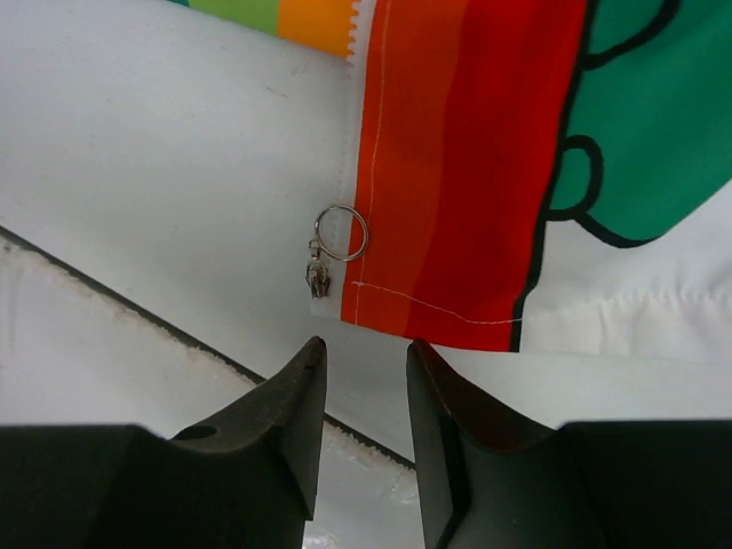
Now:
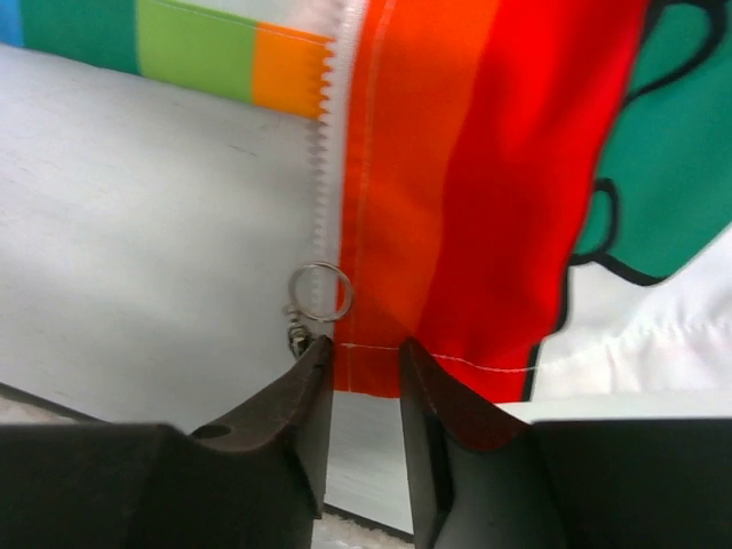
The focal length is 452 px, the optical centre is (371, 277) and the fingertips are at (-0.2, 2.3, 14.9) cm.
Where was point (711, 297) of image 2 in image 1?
[711, 268]
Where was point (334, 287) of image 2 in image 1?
[349, 229]
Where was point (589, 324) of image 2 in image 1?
[573, 281]
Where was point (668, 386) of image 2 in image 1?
[661, 354]
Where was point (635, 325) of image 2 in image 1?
[629, 288]
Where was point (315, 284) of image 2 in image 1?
[334, 224]
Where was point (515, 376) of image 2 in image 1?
[501, 328]
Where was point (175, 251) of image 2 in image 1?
[223, 184]
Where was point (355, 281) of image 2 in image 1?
[368, 225]
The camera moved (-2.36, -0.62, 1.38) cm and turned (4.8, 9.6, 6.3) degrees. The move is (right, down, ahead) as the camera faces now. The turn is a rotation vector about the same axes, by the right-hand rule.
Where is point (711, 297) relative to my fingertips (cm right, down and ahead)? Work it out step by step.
Match in image 1: (711, 268)
Lens distortion: small
Without the rotation = (711, 268) rotated by (-4.8, -9.6, -6.3) degrees = (604, 275)
Parallax in x = 604 - 711 = -107 px
Pixels from centre = 604 - 371 = 233 px
Depth = (focal length · move right - pixels from centre · move ahead) / parallax = (452 · (-2.36) - 233 · 1.38) / (-107) = (-1066.72 - 321.54) / (-107) = -1388.26 / (-107) = 13.0 cm
Right of the camera ≈ 10.0 cm
Down from the camera ≈ 0.6 cm
From the fingertips = (right, down, depth) - fingertips = (10.0, 0.6, 13.0) - (-0.2, 2.3, 14.9) = (10.2, -1.7, -1.9) cm
Between the fingers? no
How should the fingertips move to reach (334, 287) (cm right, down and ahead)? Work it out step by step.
Match in image 1: (349, 229)
Lens distortion: small
Without the rotation = (349, 229) rotated by (-4.8, -9.6, -6.3) degrees = (269, 273)
Parallax in x = 269 - 334 = -65 px
Pixels from centre = 269 - 371 = -102 px
Depth = (focal length · move right - pixels from centre · move ahead) / parallax = (452 · (-2.36) - (-102) · 1.38) / (-65) = (-1066.72 - (-140.76)) / (-65) = -925.96 / (-65) = 14.2 cm
Right of the camera = (x - centre x) · depth / focal length = (334 - 371) · 14.2 / 452 = -1.2 cm
Down from the camera = (y - centre y) · depth / focal length = (287 - 277) · 14.2 / 452 = 0.3 cm
From the fingertips = (right, down, depth) - fingertips = (-1.2, 0.3, 14.2) - (-0.2, 2.3, 14.9) = (-1.0, -2.0, -0.7) cm
Between the fingers? maybe
